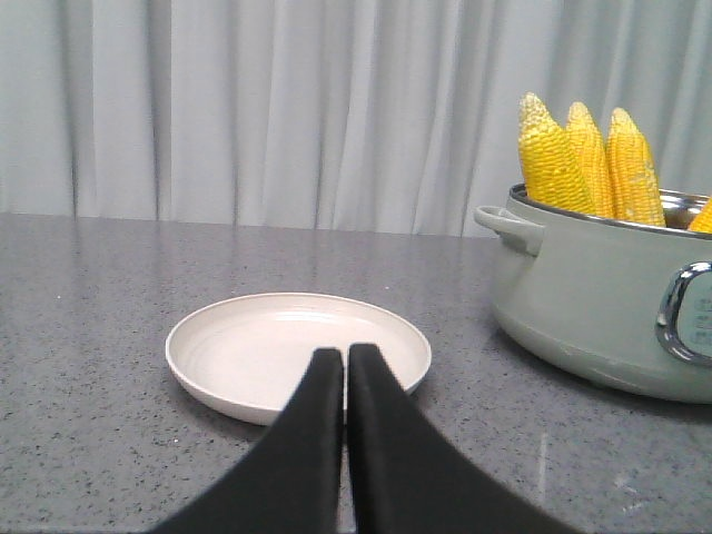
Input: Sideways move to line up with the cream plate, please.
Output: From here, 3.1 inches left.
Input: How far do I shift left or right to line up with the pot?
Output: My estimate is 7.5 inches right.
